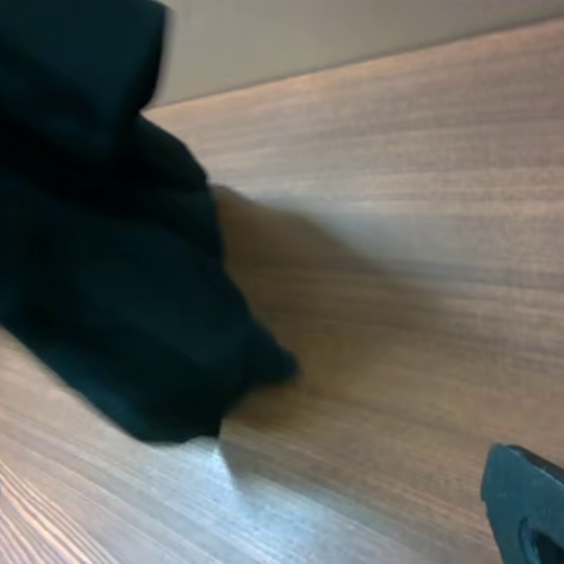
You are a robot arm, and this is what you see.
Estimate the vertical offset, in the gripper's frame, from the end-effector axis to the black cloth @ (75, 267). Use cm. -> 3.7 down
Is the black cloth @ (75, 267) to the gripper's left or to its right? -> left
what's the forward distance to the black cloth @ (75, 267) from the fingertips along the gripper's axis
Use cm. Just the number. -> 18.2
